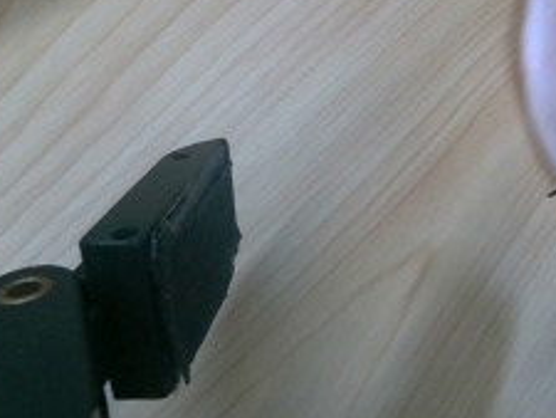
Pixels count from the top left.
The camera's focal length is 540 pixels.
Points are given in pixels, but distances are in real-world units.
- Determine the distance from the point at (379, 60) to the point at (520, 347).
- 3.1 in.
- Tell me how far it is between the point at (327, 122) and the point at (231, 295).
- 1.9 in.
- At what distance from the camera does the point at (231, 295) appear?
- 4.5 in.
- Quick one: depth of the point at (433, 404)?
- 4.1 in.
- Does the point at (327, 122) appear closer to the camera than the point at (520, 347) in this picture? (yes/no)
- No.
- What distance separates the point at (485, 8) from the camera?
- 5.8 in.
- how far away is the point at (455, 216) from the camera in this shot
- 4.7 in.
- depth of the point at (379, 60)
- 5.5 in.
